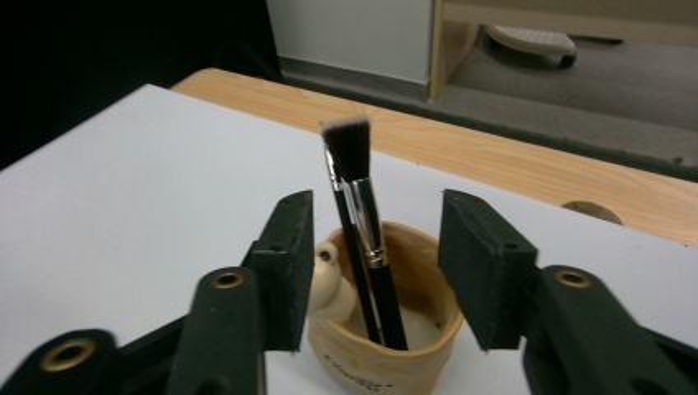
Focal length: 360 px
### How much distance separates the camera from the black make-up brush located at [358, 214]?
About 16.4 centimeters.

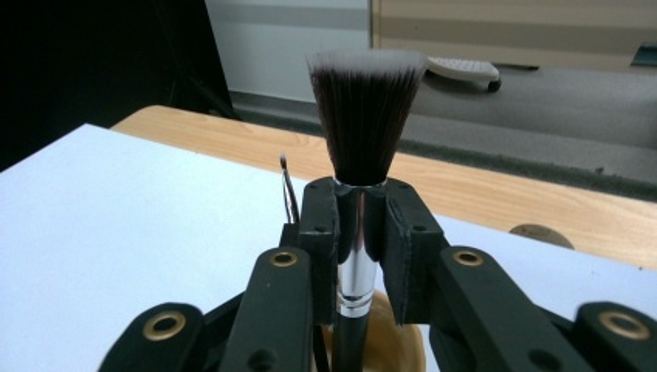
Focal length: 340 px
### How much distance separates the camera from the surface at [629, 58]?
About 101.7 centimeters.

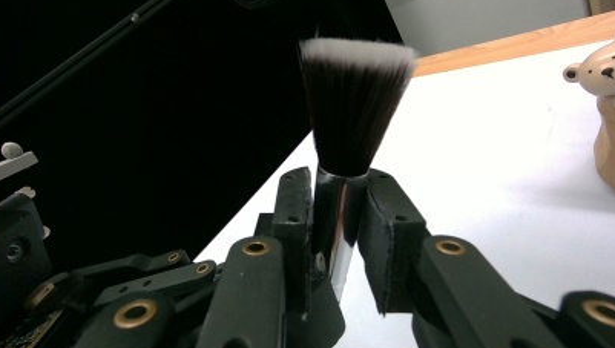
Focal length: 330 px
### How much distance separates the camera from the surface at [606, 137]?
About 19.5 centimeters.

